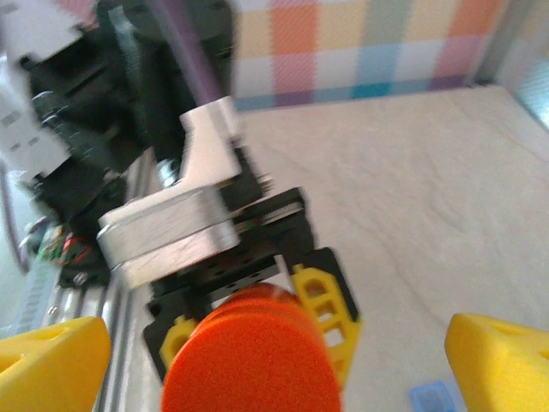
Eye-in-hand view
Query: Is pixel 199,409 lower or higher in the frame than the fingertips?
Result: In the frame, pixel 199,409 appears lower than the fingertips.
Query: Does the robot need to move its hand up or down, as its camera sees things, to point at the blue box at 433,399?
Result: To point straight at the blue box at 433,399, the robot's hand shifts in its camera picture down.
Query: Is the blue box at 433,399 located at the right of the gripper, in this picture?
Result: Yes
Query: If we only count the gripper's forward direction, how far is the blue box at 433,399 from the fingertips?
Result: Measured along the approach axis, the fingertips are short of the blue box at 433,399 by 16.2cm.
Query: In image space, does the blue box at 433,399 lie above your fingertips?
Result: No.
